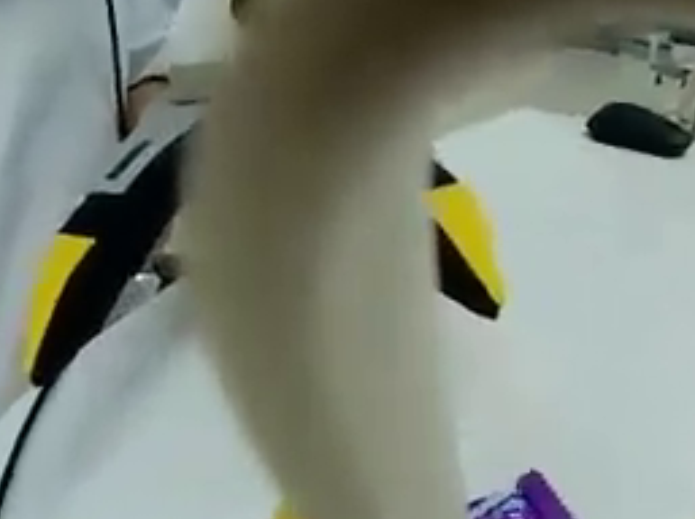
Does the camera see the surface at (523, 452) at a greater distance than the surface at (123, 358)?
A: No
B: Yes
A
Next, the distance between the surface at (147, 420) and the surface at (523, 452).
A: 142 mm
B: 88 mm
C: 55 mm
A
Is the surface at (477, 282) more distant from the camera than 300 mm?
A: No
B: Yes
A
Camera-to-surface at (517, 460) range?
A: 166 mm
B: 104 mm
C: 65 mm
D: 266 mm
A
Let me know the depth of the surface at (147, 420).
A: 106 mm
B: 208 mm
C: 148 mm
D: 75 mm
B
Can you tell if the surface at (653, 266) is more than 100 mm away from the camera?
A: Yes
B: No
A
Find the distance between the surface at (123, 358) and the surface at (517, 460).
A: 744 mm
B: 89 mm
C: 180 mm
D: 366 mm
C
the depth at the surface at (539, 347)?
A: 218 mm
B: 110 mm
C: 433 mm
A
